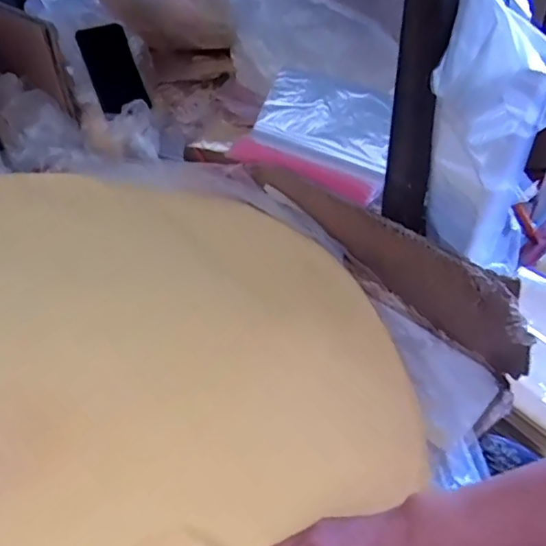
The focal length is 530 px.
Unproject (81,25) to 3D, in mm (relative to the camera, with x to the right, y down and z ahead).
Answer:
(-328, -425, 915)

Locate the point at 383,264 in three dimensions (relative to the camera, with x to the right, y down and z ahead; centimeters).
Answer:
(13.5, -1.0, 64.7)

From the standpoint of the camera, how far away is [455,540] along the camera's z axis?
35.7cm

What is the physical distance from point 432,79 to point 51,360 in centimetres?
51.5

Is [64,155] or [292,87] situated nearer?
[292,87]

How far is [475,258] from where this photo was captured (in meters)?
0.533

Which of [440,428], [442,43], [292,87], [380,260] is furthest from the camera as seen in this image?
[292,87]

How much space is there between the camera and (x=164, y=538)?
0.439 m

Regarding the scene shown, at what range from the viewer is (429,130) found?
0.520m

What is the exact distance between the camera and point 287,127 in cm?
74.2

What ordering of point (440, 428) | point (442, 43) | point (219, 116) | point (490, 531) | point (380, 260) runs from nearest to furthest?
point (490, 531) → point (442, 43) → point (440, 428) → point (380, 260) → point (219, 116)

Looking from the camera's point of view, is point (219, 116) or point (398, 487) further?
point (219, 116)

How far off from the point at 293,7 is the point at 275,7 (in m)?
0.026

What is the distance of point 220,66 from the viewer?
977 millimetres

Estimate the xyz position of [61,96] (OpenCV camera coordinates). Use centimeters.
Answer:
(-35.2, -29.4, 88.5)

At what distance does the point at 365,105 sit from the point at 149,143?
34.5cm

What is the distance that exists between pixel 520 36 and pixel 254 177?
0.377 metres

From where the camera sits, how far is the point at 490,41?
0.429m

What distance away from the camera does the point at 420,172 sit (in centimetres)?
56.2

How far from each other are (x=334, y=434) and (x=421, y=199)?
272mm

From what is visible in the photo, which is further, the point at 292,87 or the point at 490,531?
the point at 292,87

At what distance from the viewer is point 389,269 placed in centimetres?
64.4

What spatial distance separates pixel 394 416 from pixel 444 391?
5.9 cm
